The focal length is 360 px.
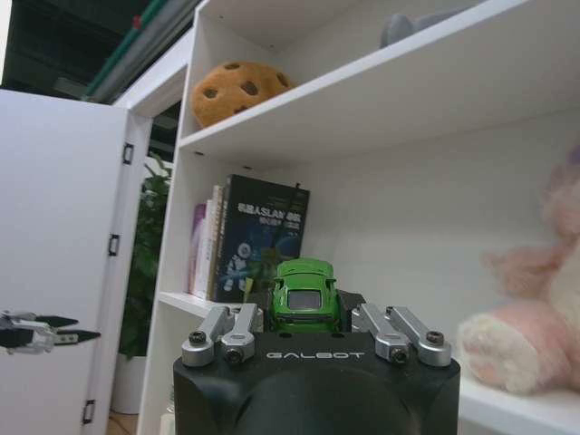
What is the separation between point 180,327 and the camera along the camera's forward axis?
813 millimetres

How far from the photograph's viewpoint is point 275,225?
2.479ft

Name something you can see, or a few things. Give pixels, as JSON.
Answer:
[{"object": "car", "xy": [305, 292]}]

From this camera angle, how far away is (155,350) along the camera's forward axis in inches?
30.91

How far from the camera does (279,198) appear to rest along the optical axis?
0.76 m

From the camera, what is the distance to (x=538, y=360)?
0.895 ft

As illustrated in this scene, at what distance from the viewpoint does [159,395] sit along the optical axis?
2.566 ft

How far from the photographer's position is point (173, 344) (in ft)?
2.63
